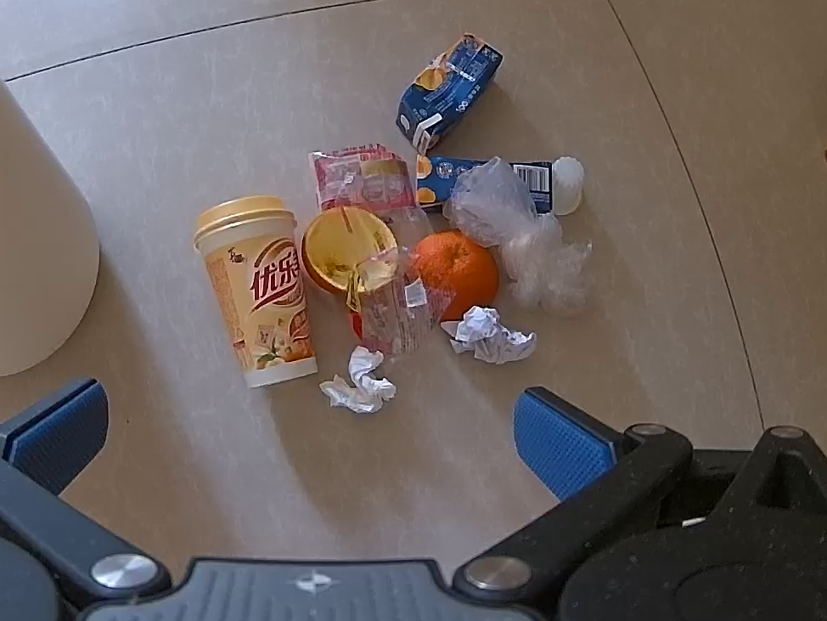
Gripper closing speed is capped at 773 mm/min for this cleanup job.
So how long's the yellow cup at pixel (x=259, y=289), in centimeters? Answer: ~14.4 centimetres
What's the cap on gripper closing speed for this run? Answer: The closing speed is capped at 773 mm/min.
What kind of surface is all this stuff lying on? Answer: It's lying on a smooth beige tiled floor with thin dark seams.
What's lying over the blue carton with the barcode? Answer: A crumpled clear plastic bag is lying partly over it.
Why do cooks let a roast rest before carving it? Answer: Resting lets the juices settle back into the meat so less runs out when it's cut.
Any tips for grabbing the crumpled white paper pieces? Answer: Pinch low and close gently.
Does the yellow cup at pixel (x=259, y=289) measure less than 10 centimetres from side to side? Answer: Yes
